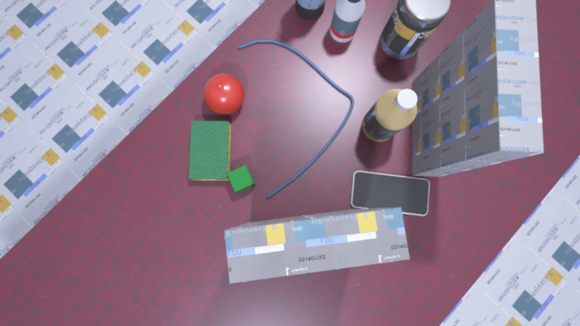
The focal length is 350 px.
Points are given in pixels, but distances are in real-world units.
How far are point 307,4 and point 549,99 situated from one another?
52.1 cm

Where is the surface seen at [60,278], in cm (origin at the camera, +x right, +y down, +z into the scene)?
(-42.2, 21.3, 65.1)

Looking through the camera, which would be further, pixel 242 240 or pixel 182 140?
pixel 182 140

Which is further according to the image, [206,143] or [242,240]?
[206,143]

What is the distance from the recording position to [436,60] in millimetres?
596

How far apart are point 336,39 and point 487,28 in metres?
0.324

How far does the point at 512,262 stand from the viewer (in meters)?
1.271

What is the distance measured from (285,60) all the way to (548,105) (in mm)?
536

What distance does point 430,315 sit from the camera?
0.651m

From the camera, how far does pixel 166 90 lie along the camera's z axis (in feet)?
4.401

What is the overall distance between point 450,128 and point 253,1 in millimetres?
1112

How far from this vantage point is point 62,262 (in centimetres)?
65.5

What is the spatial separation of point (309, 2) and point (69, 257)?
25.68 inches

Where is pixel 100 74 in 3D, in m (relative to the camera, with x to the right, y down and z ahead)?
(-0.723, -0.339, 1.347)

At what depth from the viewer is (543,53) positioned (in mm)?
724

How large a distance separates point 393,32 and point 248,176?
373 mm

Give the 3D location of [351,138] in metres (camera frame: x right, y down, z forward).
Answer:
(0.121, -0.049, 0.695)

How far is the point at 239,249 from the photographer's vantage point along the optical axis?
0.381 metres

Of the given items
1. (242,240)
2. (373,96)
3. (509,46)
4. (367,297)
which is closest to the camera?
(242,240)

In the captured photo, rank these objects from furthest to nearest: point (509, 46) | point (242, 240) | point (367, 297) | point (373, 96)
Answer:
point (373, 96) > point (367, 297) > point (509, 46) > point (242, 240)

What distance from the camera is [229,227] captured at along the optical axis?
26.30 inches

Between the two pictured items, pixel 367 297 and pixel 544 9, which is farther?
pixel 544 9

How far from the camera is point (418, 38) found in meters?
0.626
